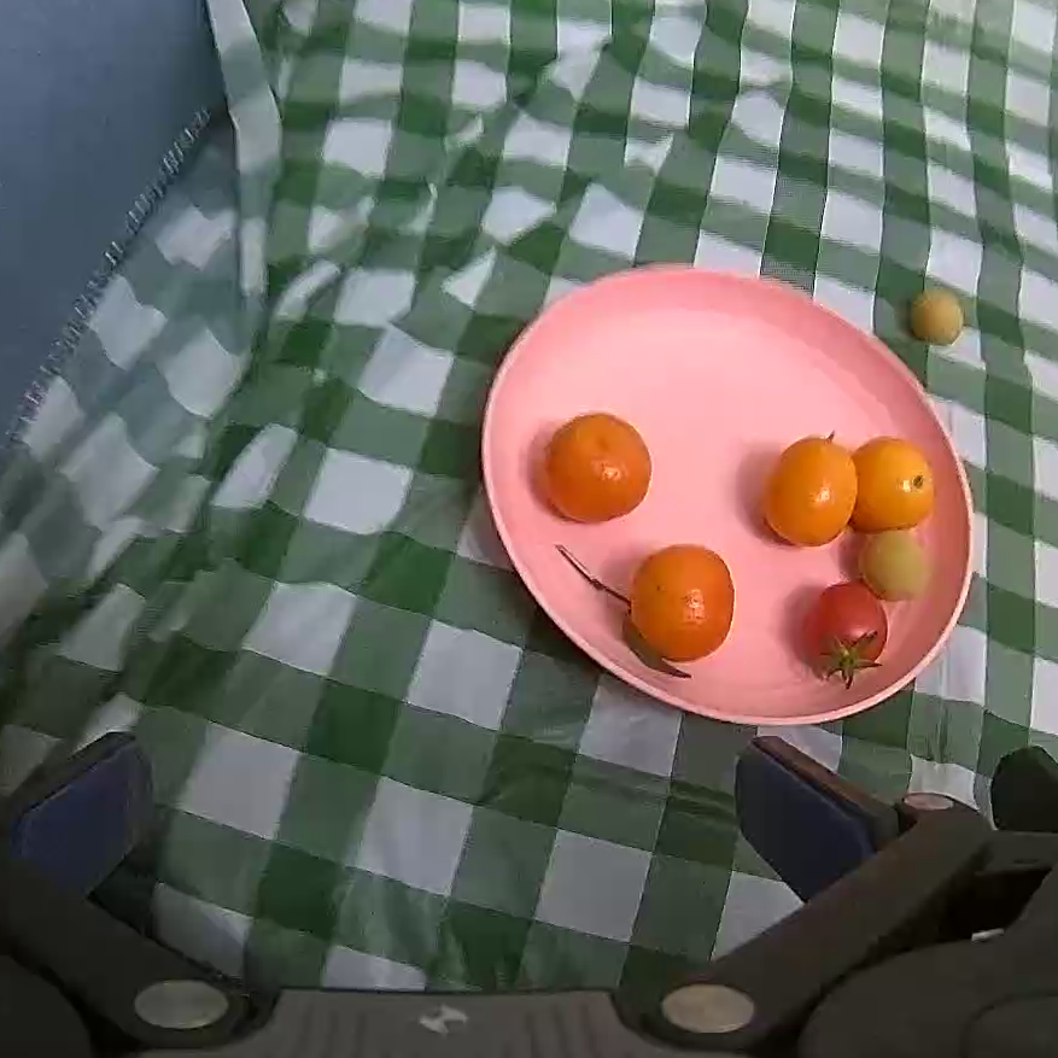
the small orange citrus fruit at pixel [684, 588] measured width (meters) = 0.035
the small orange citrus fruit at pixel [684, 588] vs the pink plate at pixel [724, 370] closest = small orange citrus fruit
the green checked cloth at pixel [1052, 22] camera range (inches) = 16.8
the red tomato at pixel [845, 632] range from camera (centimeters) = 28.8
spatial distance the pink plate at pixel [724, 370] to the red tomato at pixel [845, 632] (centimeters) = 12.5
